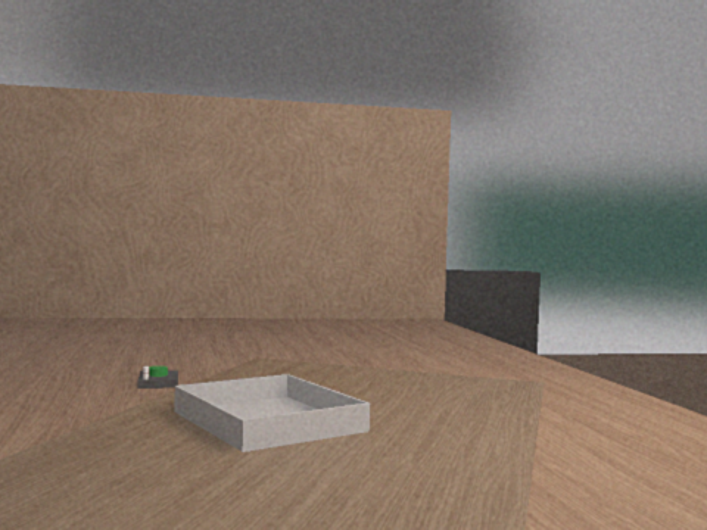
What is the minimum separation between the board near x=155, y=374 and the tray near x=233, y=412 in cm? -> approximately 11.4 centimetres
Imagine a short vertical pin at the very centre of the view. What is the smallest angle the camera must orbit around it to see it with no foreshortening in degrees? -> approximately 3 deg
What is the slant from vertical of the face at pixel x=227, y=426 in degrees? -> approximately 0 deg
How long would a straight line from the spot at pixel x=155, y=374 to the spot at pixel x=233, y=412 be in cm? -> approximately 18.8 centimetres
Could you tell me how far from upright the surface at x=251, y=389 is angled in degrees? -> approximately 0 deg
